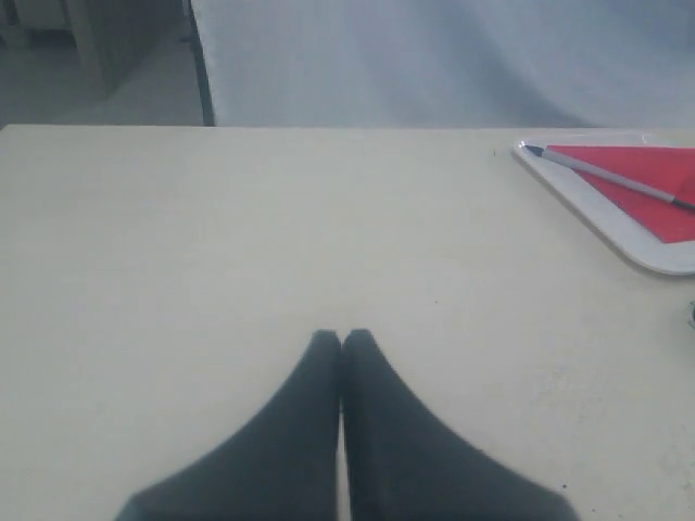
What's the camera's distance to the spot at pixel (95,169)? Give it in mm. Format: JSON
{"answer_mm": 558}
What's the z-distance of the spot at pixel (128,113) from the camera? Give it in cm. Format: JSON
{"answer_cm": 256}
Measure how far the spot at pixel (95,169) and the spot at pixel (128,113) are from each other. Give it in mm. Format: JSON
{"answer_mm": 2207}
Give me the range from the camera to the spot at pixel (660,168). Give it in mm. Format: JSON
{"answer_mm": 583}
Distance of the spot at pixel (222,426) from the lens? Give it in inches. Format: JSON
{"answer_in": 12}
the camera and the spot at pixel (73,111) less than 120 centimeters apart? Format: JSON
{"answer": false}
